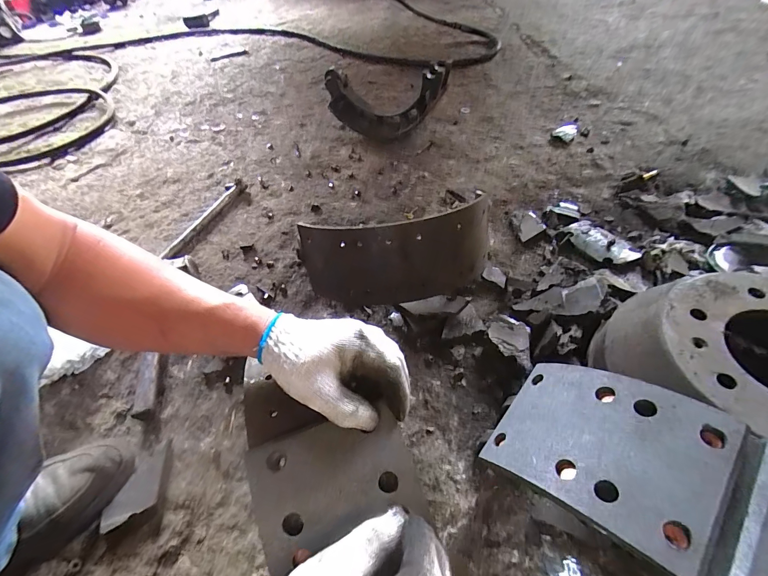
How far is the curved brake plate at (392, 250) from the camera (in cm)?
57.5
